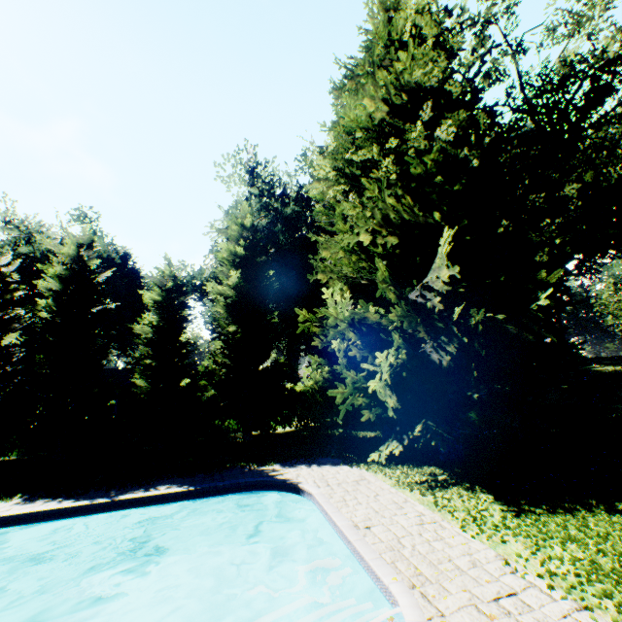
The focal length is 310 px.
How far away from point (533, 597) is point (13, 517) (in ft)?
47.2

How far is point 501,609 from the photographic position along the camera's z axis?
5012 millimetres

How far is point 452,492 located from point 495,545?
9.87ft

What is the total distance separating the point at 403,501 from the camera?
9461 mm

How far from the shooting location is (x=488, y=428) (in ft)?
65.6

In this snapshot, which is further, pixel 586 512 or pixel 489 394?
pixel 489 394

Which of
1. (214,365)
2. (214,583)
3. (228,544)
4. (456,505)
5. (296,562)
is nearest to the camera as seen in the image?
(456,505)

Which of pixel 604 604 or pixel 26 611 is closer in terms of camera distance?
pixel 604 604

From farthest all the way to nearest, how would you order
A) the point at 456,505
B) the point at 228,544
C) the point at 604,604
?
1. the point at 228,544
2. the point at 456,505
3. the point at 604,604

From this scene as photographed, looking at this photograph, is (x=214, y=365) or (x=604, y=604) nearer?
(x=604, y=604)

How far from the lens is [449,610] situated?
16.6 feet

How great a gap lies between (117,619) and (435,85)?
2106 cm

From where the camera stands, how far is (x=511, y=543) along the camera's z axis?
22.6 feet

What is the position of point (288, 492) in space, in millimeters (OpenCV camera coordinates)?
(-859, 6821, 11703)

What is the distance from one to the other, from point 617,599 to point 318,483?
8.09 m

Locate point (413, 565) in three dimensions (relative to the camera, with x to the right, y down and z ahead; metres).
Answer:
(2.08, 5.15, 6.30)

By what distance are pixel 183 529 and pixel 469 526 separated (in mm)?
9611

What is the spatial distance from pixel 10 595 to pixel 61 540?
70.3 inches

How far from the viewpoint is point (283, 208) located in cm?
3083

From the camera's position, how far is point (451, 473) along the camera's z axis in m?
11.7

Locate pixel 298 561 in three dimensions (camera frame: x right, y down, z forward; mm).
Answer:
(-392, 8085, 10047)

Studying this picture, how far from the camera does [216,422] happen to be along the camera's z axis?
74.8ft

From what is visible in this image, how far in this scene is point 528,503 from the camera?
344 inches
